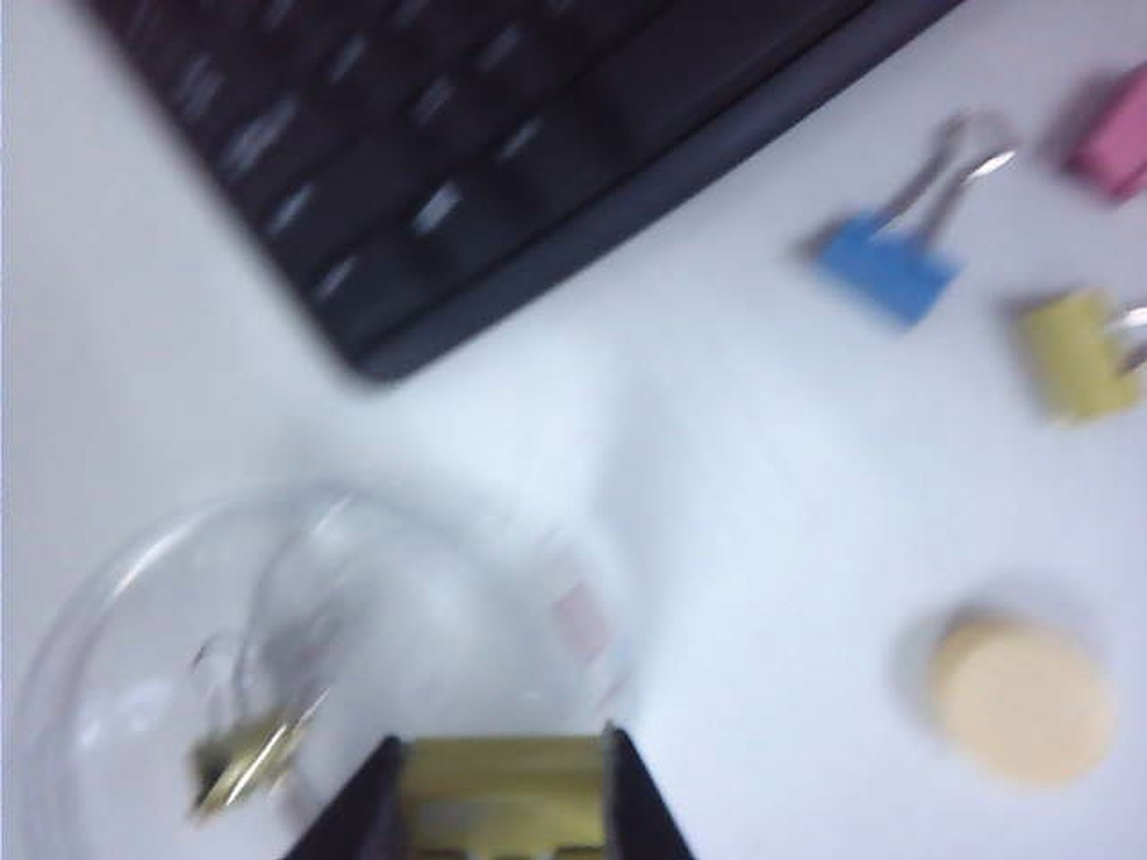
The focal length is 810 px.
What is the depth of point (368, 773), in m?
0.087
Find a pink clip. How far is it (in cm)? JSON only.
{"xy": [1108, 156], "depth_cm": 17.1}
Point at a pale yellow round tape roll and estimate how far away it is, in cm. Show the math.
Position in the image: (1022, 697)
Endpoints: (997, 773), (1046, 627)
Apparent size = sqrt((1046 - 997)**2 + (773 - 627)**2) = 154 px
True size ~ 3.2 cm
Distance = focal length * true size / apparent size = 810 * 3.2 / 154 = 16.8 cm
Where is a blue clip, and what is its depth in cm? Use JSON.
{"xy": [889, 264], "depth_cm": 17.8}
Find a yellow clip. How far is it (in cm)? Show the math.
Position in the image: (1085, 371)
Endpoints: (1061, 297), (1100, 415)
Apparent size = sqrt((1100 - 1061)**2 + (415 - 297)**2) = 124 px
True size ~ 2.6 cm
Distance = focal length * true size / apparent size = 810 * 2.6 / 124 = 17.0 cm
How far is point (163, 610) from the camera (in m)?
0.210
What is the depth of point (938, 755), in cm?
17.8
